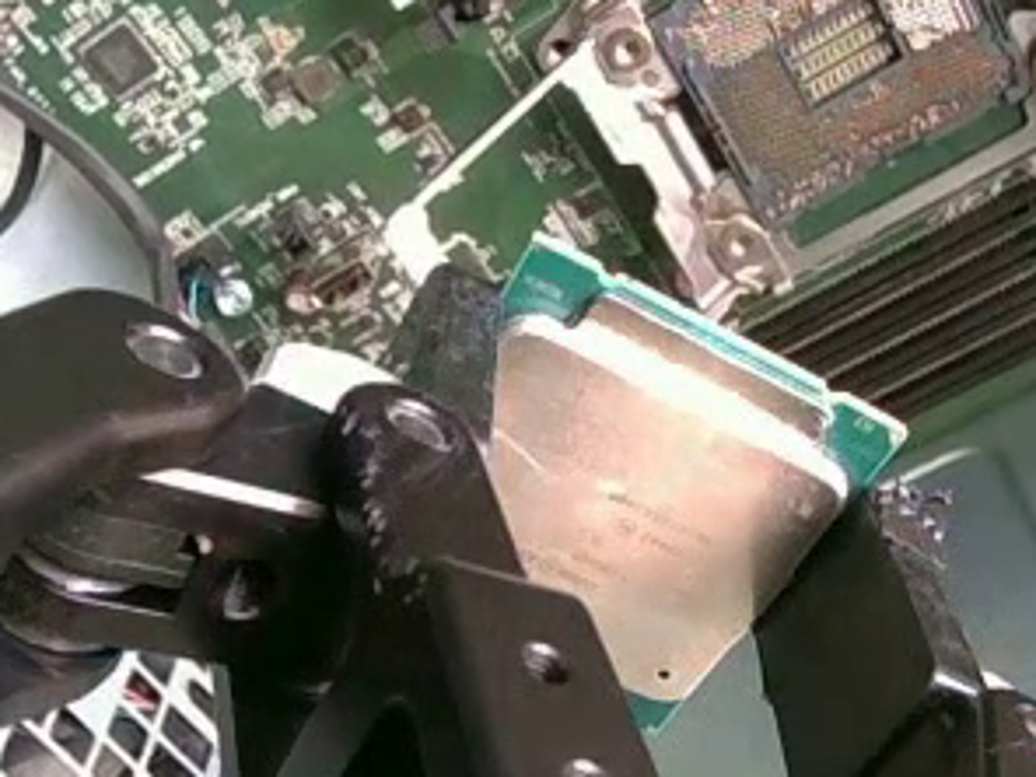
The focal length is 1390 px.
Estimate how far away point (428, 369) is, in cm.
13.4
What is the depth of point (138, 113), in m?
0.278
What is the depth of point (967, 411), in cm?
31.4
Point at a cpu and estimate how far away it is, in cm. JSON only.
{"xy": [649, 495], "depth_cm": 14.7}
